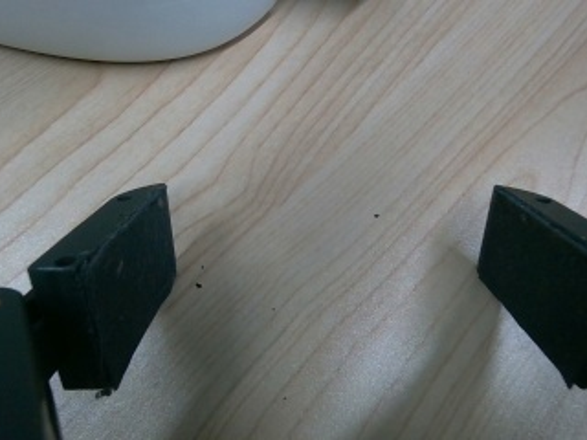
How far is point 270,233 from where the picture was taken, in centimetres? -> about 10.4 cm
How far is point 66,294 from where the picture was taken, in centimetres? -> about 6.2 cm
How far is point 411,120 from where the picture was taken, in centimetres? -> about 12.0 cm
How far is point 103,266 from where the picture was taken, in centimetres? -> about 6.6 cm
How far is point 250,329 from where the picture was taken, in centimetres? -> about 9.4 cm
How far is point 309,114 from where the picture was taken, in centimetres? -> about 12.0 cm
